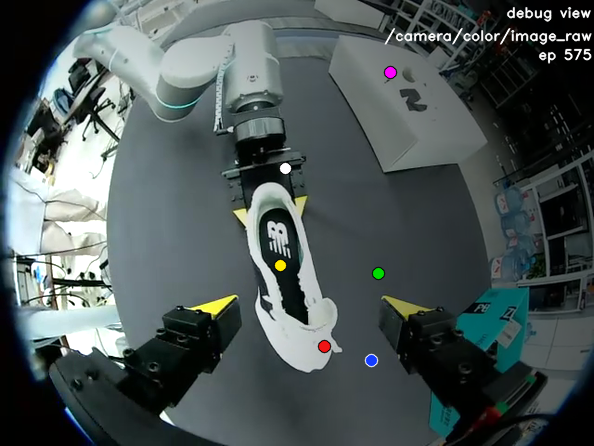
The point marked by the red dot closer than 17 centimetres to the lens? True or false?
False.
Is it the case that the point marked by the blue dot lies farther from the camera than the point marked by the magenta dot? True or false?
False.
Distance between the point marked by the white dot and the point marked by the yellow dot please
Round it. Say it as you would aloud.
Nineteen centimetres.
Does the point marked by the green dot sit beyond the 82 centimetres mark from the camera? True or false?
False.
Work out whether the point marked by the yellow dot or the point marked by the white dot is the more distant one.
The point marked by the white dot.
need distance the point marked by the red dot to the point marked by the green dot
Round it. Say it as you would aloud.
Seventeen centimetres.
